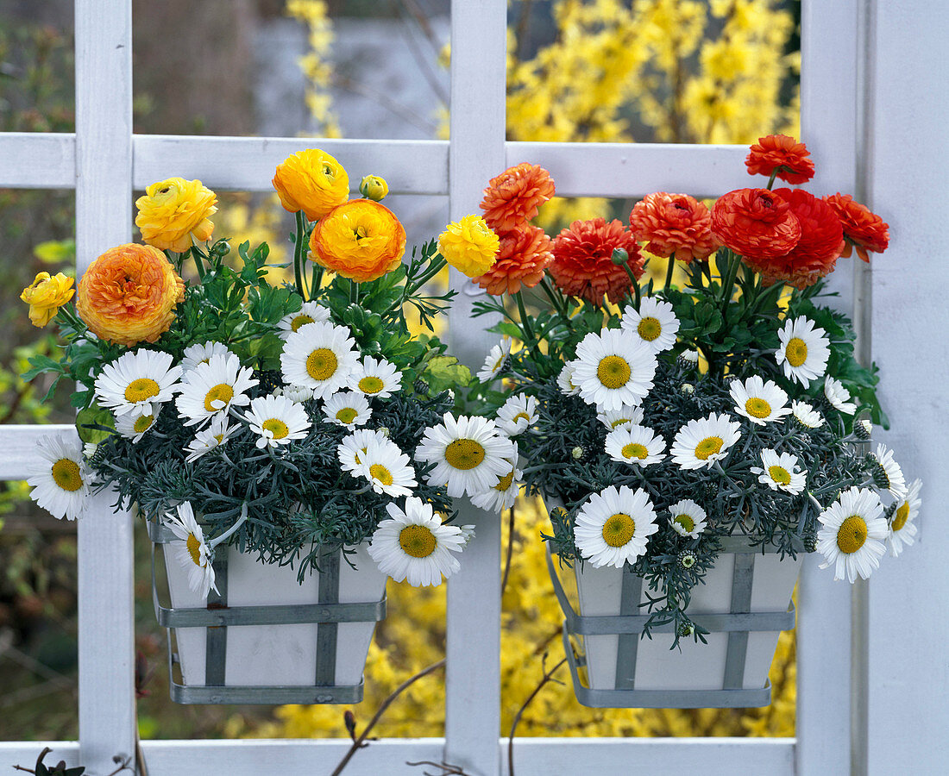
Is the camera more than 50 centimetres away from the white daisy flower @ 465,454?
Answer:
yes
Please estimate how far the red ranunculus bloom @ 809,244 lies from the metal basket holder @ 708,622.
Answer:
The distance is about 23.7 centimetres.
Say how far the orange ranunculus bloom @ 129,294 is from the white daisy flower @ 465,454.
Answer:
My estimate is 21.3 centimetres.
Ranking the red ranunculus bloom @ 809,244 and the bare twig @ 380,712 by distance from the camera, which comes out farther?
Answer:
The bare twig, it's more distant.
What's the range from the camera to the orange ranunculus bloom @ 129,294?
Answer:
Approximately 61.4 centimetres.
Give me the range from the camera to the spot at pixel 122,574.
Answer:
73.0 centimetres, roughly.
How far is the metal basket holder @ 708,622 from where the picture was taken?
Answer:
Its depth is about 66.4 centimetres.
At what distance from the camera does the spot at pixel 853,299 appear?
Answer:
It's roughly 76.2 centimetres from the lens.
